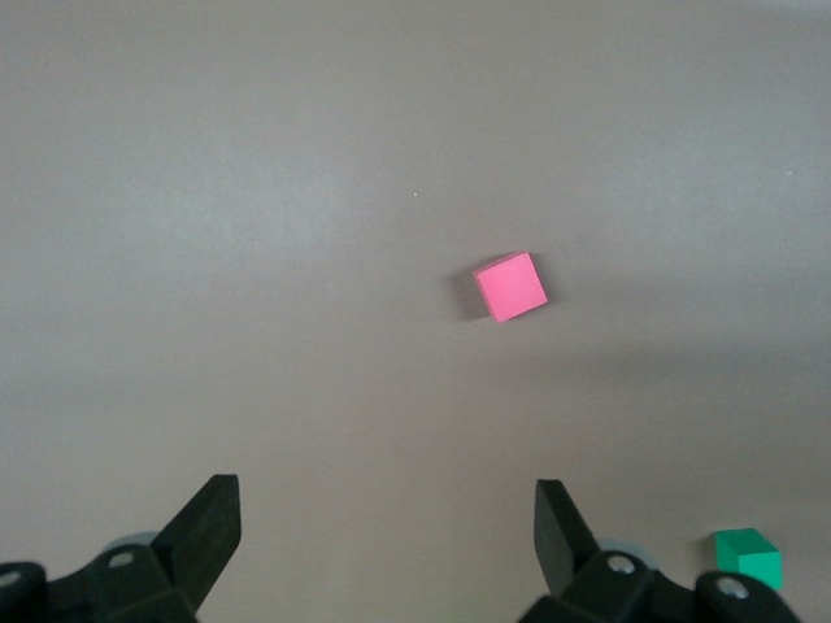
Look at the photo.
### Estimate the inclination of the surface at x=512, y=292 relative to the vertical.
88 degrees

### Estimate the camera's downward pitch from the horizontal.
82 degrees

